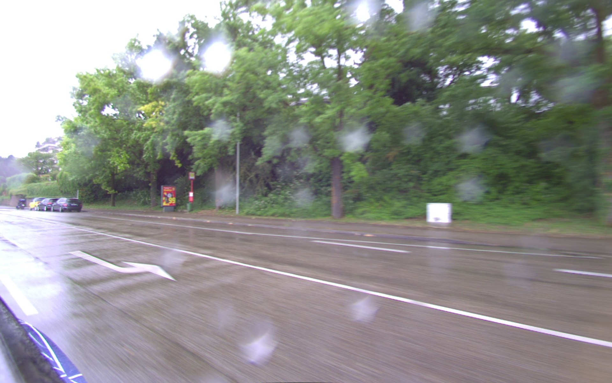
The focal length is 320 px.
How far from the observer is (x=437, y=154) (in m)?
16.8

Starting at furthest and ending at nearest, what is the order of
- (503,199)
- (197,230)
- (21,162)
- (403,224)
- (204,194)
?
(21,162) → (204,194) → (503,199) → (403,224) → (197,230)

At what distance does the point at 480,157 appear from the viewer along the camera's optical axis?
15.3 metres

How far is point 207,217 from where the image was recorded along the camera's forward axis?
2215 cm

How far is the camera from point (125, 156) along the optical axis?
26.0 m

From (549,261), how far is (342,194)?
964 cm

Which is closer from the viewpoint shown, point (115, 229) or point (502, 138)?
point (115, 229)

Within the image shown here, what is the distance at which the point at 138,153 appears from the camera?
30.9m

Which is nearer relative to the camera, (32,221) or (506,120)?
(506,120)

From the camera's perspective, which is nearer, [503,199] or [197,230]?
[197,230]

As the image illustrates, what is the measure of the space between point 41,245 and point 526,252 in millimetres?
17500

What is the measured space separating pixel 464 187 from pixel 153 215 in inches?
905

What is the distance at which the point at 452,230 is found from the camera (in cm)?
1272

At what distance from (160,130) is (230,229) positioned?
40.4 feet

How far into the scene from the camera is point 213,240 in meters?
10.4

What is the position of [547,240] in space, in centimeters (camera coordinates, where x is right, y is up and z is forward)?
(789, -157, 1018)

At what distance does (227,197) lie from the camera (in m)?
29.2

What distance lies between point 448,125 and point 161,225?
15.6 m

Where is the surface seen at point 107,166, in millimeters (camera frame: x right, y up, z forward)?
(-18735, 2267, 30695)

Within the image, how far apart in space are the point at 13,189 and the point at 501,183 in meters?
74.4

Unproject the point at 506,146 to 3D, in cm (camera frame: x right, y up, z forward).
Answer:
(1051, 216, 1631)

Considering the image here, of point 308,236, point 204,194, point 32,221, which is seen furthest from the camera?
point 204,194

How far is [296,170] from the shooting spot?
1099 inches
